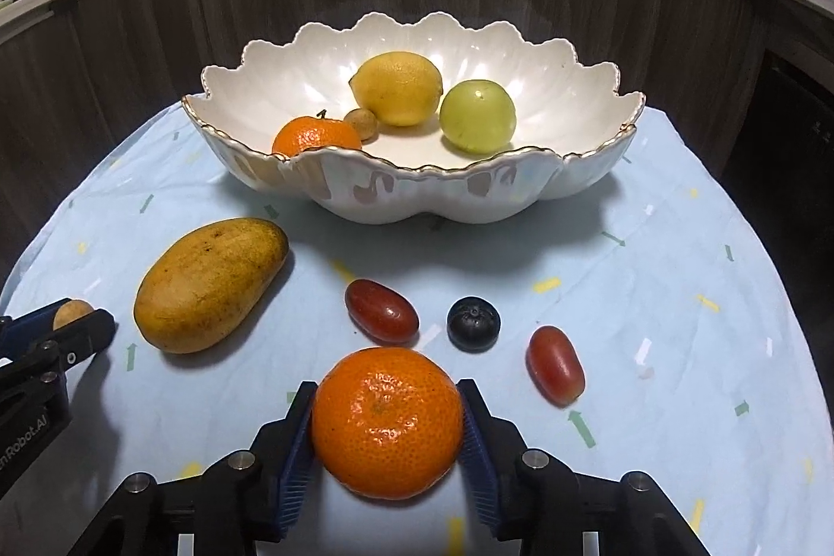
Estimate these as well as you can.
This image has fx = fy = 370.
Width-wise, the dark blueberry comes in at 2 cm.
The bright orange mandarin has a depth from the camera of 9 cm.
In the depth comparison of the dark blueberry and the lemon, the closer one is the dark blueberry.
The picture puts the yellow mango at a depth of 13 cm.
